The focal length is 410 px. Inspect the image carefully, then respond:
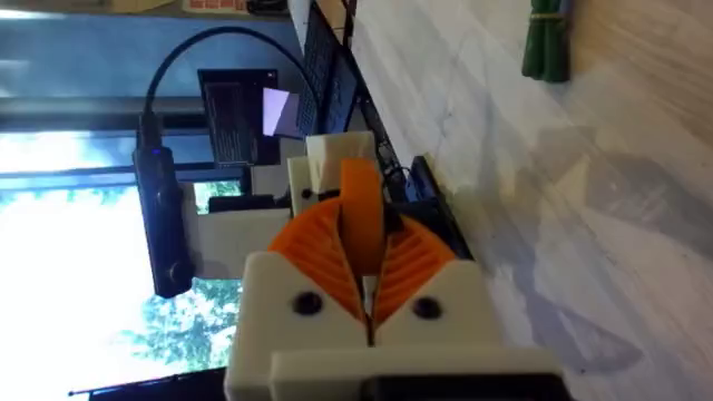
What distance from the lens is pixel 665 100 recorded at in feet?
0.748

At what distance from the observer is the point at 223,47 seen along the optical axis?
2936 mm

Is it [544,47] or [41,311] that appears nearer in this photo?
[544,47]

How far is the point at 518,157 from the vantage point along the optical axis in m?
0.358

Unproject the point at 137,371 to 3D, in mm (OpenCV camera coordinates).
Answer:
(-1500, 1189, 2724)

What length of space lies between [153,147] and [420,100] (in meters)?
0.350

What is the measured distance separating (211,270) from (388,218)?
0.215 metres

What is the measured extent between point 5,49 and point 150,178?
3312mm

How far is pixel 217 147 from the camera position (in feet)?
6.769

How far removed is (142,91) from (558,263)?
3.381 m

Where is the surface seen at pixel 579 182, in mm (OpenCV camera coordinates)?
(156, -9, 292)

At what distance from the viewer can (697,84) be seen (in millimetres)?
212

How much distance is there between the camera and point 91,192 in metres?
3.156

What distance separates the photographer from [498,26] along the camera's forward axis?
1.224 feet

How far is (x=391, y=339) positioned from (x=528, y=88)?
28.1cm

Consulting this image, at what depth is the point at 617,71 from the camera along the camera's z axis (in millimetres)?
257

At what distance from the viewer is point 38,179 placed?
3039 millimetres

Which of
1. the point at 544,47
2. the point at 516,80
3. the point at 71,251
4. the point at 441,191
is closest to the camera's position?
the point at 544,47

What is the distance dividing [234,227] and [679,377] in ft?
1.032

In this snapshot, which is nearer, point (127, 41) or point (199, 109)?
point (127, 41)

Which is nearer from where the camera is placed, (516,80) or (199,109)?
(516,80)

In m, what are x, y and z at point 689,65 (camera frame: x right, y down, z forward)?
(0.173, -0.068, 0.215)

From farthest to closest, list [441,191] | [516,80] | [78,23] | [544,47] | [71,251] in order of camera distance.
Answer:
[71,251], [78,23], [441,191], [516,80], [544,47]
